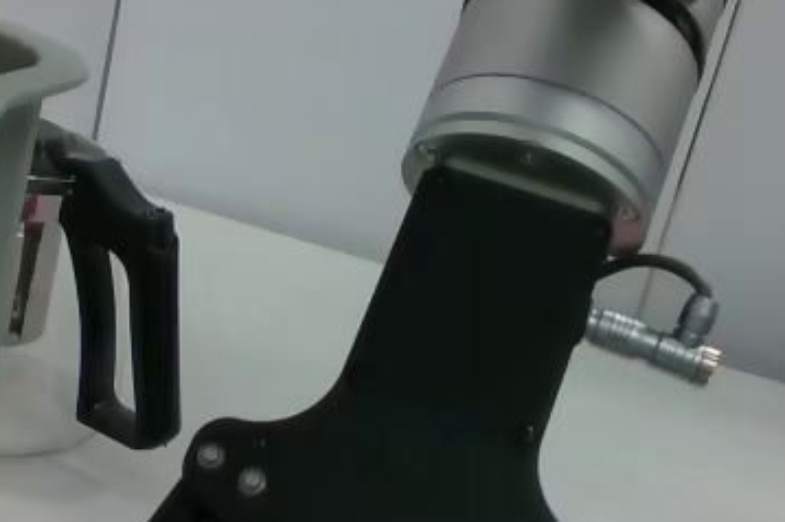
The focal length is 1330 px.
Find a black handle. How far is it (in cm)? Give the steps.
Location: (108, 218)
Opposite edges: (96, 145), (148, 446)
Size in pixels = √((148 - 96)² + (446 - 145)²) = 305 px
Actual size ≈ 11.4 cm
Distance = focal length × actual size / size in pixels = 1330 × 11.4 / 305 = 49.7 cm
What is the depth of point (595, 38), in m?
0.268
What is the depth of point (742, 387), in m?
0.791
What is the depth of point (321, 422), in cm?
25.9
